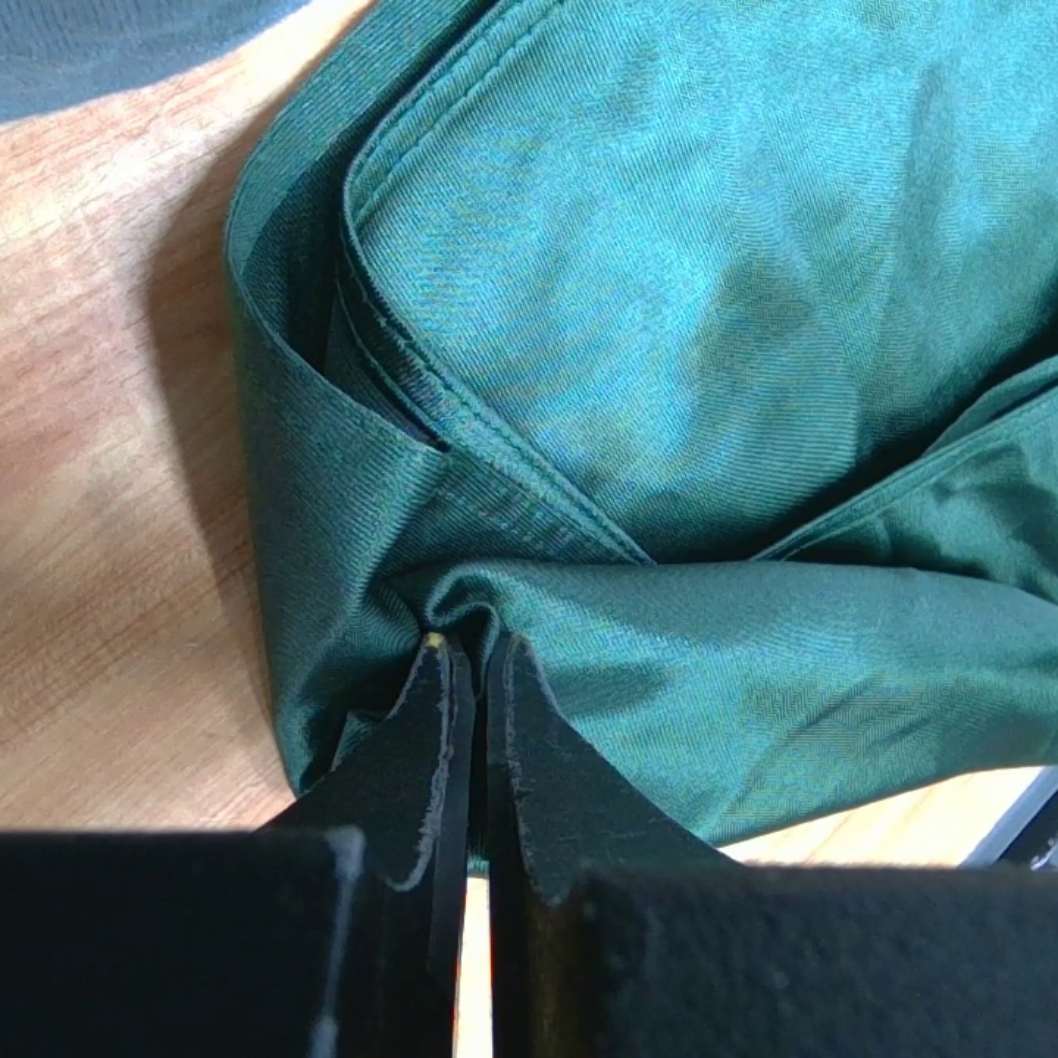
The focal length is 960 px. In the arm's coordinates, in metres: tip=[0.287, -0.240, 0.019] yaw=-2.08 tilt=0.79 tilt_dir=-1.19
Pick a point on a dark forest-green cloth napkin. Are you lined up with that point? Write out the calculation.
Dark forest-green cloth napkin: at (731, 291)
Where the gripper would land if it went straight down: (443, 634)
Offset right in the image ≈ 0.060 m
Offset up in the image ≈ 0.055 m
Image right, in the arm's axes = (cos(yaw), sin(yaw)) = (cos(-2.08), sin(-2.08)) = (-0.487, -0.873)
Image up, in the arm's axes = (-sin(yaw), cos(yaw)) = (0.873, -0.487)
Move = offset right × image right + offset up × image up = 0.060 × (-0.487, -0.873) + 0.055 × (0.873, -0.487) = (0.019, -0.079) m
New position = tip + move = (0.287, -0.240) + (0.019, -0.079) = (0.306, -0.319) m
Length of the move = √(0.019² + (-0.079)²) = 0.081 m
Lined up (within 0.02 m)? 0.081 ≥ 0.02, so no
